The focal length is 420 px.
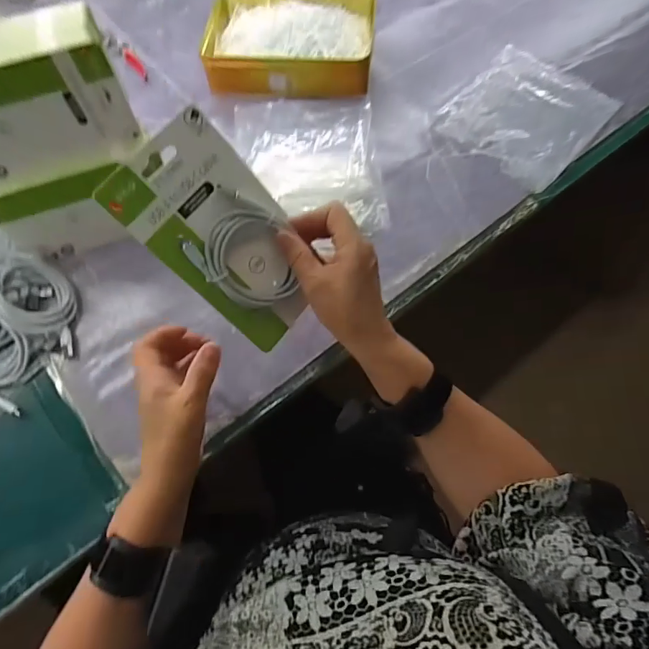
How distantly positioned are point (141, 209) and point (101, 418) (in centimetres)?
24.8

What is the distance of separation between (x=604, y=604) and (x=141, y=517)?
0.318 metres

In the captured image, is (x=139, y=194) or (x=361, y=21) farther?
(x=361, y=21)

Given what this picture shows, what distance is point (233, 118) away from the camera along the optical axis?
2.015 feet

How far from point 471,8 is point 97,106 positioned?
66.6 centimetres

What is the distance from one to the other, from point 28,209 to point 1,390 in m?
0.197

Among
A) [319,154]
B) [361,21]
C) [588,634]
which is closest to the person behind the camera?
[588,634]

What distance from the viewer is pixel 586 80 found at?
2.175ft

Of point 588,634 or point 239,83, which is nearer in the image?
point 588,634

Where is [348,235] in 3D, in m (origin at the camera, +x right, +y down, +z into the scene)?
(0.019, -0.070, 0.328)

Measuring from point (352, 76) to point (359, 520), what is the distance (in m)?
0.595

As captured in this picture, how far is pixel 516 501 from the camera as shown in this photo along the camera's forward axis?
32.4 centimetres

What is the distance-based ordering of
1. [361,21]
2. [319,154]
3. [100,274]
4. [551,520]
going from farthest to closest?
[361,21]
[319,154]
[100,274]
[551,520]

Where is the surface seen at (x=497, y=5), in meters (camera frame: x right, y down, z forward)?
(0.315, -0.579, 0.764)

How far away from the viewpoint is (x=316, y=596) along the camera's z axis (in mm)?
285

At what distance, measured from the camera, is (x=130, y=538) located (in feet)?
1.075

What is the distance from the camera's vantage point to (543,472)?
337 millimetres

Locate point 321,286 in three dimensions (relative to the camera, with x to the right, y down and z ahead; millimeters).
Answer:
(-2, -30, 330)

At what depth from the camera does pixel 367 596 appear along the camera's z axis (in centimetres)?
26.9

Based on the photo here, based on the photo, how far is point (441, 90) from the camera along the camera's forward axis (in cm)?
66.0

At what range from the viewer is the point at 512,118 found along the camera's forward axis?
618mm

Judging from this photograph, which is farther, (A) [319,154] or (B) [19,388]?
(A) [319,154]

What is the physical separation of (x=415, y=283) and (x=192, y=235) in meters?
0.279
